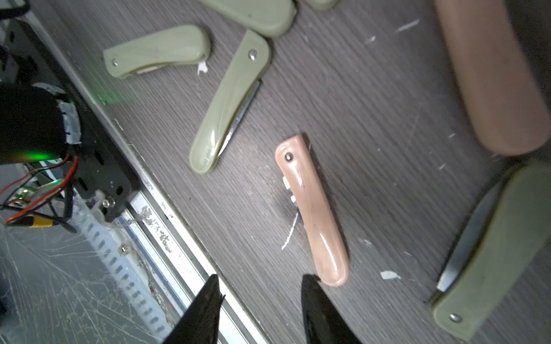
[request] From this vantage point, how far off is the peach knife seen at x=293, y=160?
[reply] 13.1 centimeters
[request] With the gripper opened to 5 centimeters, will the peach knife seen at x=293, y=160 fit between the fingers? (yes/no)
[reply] yes
